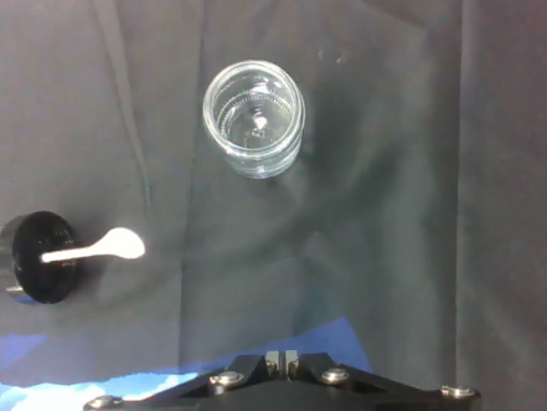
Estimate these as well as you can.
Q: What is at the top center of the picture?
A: It is a clear, open container that looks like a glass jar.
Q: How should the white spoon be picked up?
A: Grip it gently by its thin handle and lift it clear of the black round object beside it.
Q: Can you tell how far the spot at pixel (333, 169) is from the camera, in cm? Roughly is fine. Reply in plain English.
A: Along the camera's viewing axis, the spot at pixel (333, 169) is 43 cm out.
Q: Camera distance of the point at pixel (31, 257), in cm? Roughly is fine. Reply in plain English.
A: The camera sees the point at pixel (31, 257) at a depth of 37 cm.
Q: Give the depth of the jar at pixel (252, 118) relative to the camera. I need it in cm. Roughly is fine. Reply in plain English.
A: From the lens, the jar at pixel (252, 118) is about 41 cm away.
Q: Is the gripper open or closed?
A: The gripper looks closed, with its two fingertips nearly touching.
